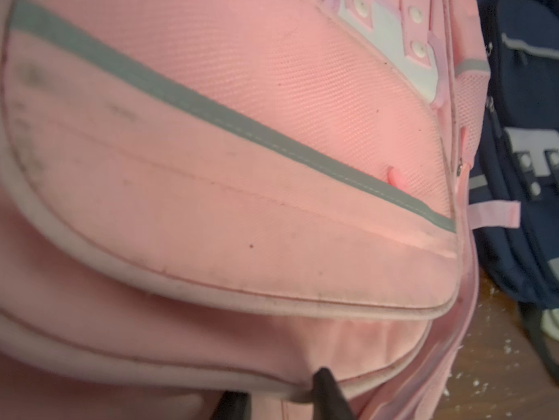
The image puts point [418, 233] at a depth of 15 centimetres.
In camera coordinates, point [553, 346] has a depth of 39 centimetres.
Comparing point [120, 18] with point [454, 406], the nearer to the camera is point [120, 18].
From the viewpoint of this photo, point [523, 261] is 28 centimetres away.
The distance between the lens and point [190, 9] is 9 centimetres.
